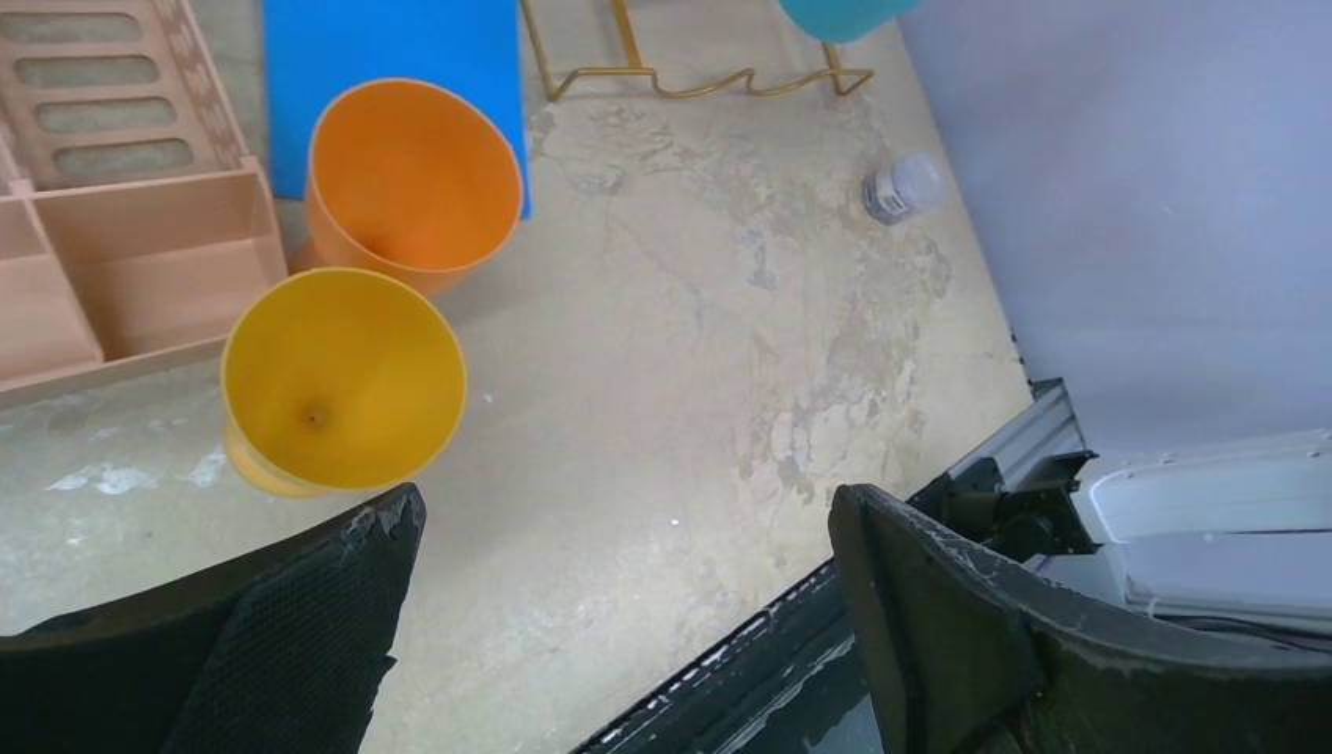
If this image were displayed mirrored, would the small bottle at (903, 189) show up on the right or left half? Left.
Looking at a transparency of this image from its reverse side, is the blue board at (340, 43) to the left or right? Right.
To set a cup down right next to the small bottle at (903, 189), which side of the image should it go on, left or right? Right.
Say the peach slotted organizer at (140, 247) is blown leftward. Does it drift toward the middle or the edge of the image? The edge.
